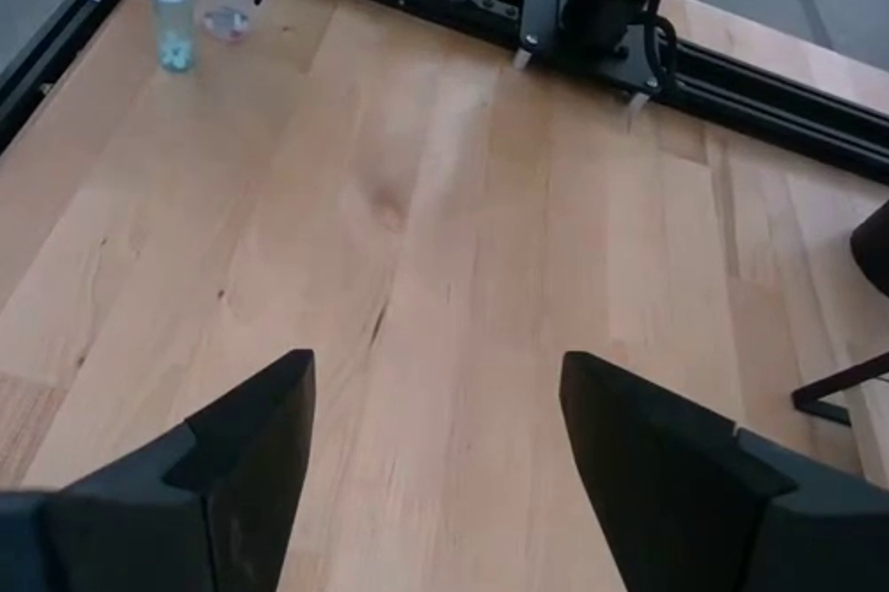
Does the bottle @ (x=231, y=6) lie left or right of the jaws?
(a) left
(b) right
a
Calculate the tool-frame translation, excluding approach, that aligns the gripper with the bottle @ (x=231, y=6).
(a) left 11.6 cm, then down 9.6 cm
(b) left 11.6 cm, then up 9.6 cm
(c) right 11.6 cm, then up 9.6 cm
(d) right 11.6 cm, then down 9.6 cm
b
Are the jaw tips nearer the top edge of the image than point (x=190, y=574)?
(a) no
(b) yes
b
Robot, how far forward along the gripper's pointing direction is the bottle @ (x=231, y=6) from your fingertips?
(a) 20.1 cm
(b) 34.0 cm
b
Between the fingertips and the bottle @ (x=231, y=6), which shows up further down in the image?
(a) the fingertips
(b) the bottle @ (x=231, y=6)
a
